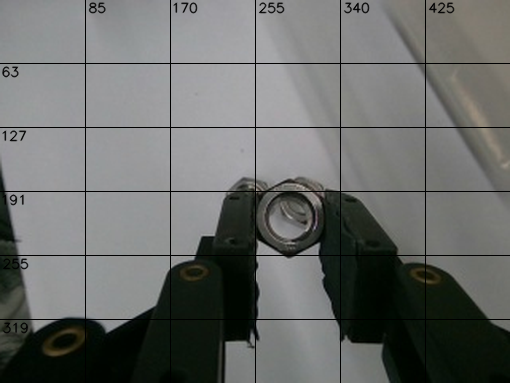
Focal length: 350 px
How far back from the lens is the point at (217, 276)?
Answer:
The depth of the point at (217, 276) is 6.9 cm.
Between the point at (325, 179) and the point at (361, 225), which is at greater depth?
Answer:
Of the point at (325, 179) and the point at (361, 225), the one with the larger depth is the point at (325, 179).
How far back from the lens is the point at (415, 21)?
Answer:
The depth of the point at (415, 21) is 19.0 cm.
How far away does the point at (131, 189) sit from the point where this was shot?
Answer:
Relative to the camera, the point at (131, 189) sits at a depth of 18.5 cm.
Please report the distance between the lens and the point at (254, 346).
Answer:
The range from the camera to the point at (254, 346) is 15.1 cm.
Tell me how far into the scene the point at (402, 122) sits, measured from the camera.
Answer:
The z-distance from the camera to the point at (402, 122) is 17.5 cm.
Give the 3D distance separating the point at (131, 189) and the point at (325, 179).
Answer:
The estimated distance from the point at (325, 179) to the point at (131, 189) is 10.2 cm.
